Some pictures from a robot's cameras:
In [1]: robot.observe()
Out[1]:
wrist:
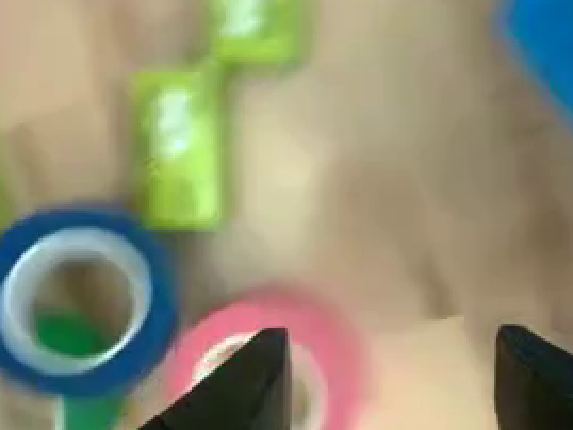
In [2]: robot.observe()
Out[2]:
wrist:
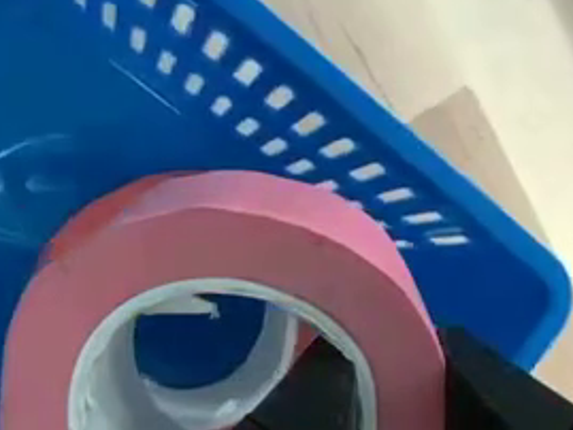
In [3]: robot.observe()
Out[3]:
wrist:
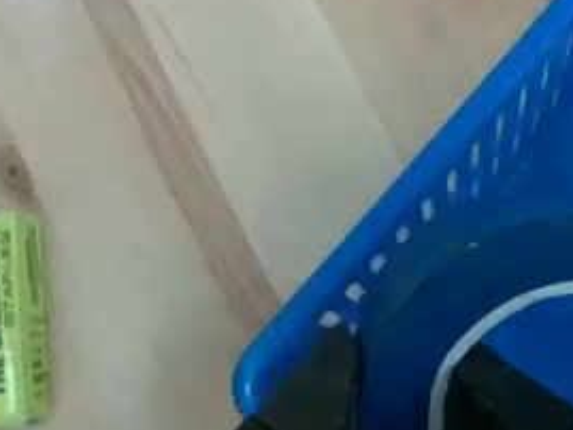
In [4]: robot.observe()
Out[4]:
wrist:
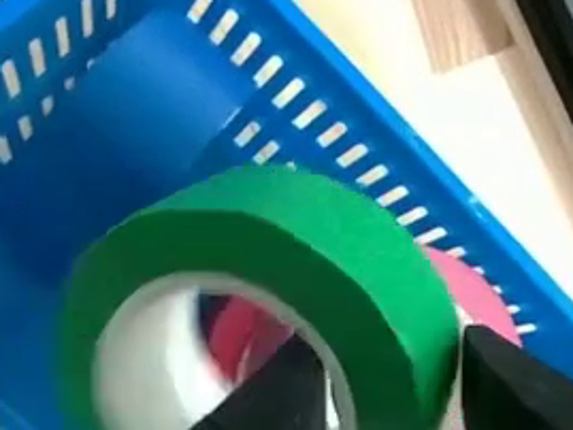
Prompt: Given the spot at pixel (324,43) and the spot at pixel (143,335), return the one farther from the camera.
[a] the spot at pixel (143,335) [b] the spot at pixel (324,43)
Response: [b]

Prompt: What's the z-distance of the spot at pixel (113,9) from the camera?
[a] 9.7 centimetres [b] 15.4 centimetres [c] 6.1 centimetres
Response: [b]

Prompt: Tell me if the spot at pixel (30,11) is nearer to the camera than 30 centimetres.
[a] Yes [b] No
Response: [a]

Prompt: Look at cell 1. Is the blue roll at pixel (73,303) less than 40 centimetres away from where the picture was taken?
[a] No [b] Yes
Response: [b]

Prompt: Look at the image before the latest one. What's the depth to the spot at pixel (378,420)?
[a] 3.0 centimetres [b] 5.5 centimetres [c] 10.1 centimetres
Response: [c]

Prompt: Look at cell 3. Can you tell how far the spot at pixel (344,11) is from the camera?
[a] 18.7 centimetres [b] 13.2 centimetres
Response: [a]

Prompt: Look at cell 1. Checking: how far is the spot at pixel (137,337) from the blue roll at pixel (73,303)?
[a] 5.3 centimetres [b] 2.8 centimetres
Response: [a]

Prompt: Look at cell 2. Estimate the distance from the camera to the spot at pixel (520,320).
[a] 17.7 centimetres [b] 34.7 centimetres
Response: [a]

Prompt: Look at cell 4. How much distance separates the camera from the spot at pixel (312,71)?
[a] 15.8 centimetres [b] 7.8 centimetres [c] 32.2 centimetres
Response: [a]

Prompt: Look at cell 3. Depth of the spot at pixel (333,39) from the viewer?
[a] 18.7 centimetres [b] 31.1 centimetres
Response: [a]

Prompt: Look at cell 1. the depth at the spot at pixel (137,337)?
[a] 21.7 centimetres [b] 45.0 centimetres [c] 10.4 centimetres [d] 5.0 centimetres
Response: [a]

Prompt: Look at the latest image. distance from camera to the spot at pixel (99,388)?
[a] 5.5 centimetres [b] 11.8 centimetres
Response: [b]

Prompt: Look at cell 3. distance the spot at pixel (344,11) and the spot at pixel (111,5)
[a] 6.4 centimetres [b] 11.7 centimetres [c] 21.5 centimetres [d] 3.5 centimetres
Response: [a]

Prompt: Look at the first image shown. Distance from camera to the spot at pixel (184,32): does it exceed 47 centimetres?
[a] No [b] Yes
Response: [a]

